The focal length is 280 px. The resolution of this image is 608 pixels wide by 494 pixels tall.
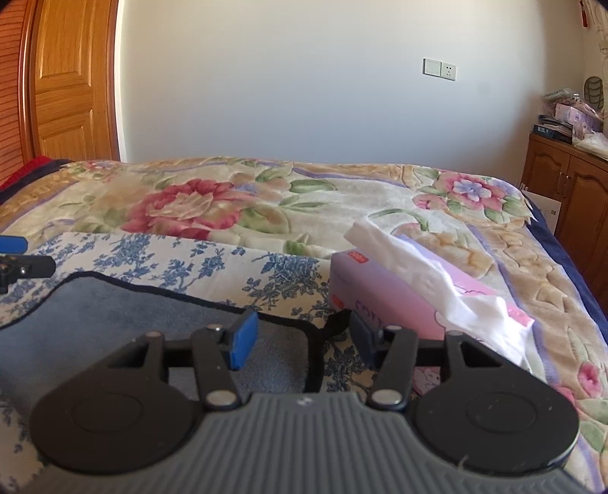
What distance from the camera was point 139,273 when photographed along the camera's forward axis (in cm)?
28.7

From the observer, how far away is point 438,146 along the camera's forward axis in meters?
1.260

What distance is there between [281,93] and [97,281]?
1330 mm

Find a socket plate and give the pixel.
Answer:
(436, 67)

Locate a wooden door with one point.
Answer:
(68, 76)

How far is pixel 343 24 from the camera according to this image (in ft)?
3.408

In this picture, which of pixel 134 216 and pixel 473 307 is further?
pixel 134 216

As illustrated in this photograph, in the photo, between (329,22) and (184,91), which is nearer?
(329,22)

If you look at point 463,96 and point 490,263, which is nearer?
point 490,263

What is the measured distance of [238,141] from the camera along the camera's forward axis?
145.1cm

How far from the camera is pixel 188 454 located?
1.48 inches

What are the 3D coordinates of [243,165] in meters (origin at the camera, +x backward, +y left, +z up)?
(-0.689, 0.161, 0.217)

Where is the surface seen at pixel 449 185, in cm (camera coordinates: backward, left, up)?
(-60.8, -34.8, 15.6)

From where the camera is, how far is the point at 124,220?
17.84 inches

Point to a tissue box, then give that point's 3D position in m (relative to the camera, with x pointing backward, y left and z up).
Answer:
(384, 300), at (-0.185, -0.053, -0.035)

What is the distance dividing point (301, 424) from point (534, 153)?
5.472ft

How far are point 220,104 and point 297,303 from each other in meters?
1.462

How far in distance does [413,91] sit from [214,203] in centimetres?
116.9

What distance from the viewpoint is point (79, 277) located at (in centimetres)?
24.8

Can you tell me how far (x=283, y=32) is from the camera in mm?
1107
